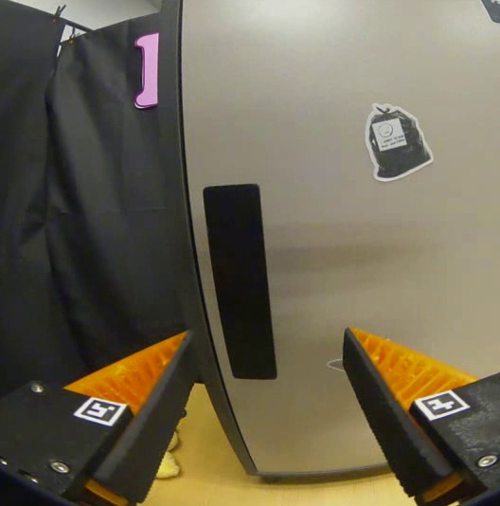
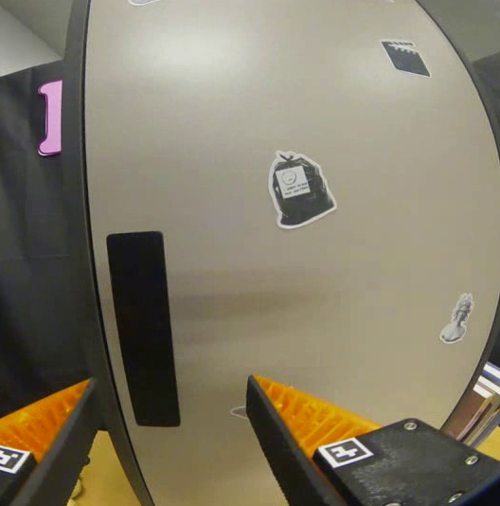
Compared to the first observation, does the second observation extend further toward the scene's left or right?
right
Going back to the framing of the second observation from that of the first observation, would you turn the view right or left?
right
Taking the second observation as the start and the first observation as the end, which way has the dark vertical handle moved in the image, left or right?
right
